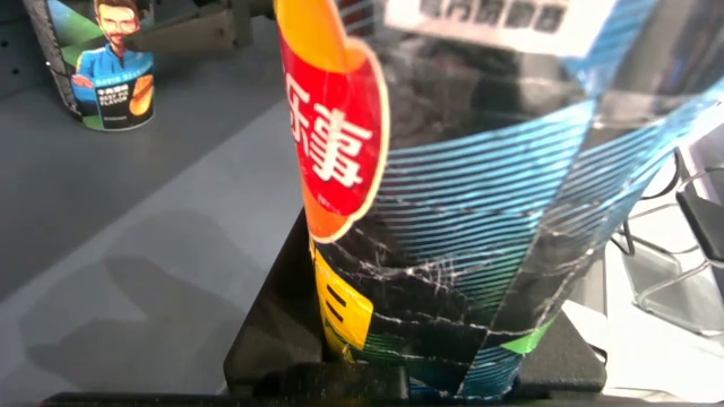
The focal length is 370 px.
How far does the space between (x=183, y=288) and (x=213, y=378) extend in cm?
6.2

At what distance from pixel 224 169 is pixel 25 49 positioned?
0.18m

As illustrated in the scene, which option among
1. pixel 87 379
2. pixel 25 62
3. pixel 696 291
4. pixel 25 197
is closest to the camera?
pixel 87 379

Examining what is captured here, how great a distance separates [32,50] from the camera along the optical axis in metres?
0.30

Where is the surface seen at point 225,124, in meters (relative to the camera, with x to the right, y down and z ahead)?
(-0.133, -0.082, 0.361)

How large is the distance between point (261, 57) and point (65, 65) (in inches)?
9.02

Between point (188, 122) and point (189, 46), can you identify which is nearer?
point (189, 46)

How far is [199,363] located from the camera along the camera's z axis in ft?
0.73

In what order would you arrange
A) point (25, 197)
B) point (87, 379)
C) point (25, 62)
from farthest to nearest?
1. point (25, 62)
2. point (25, 197)
3. point (87, 379)

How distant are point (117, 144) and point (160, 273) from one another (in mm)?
128

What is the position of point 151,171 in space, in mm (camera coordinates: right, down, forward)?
(-169, -30, 296)

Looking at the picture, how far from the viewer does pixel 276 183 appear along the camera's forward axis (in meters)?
0.34

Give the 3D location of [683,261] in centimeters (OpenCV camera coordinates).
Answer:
(120.5, 20.1, 136.5)

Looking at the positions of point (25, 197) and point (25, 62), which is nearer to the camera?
point (25, 197)

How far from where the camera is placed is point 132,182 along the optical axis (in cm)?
28.3

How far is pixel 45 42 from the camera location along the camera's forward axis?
0.26 meters

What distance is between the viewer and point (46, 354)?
19.6 centimetres

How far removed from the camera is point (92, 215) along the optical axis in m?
0.25

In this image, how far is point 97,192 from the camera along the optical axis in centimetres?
26.6

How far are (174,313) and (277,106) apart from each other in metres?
0.25

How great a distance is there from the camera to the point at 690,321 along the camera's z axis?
116.9 centimetres

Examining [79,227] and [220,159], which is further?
[220,159]

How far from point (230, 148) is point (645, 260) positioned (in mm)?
1505
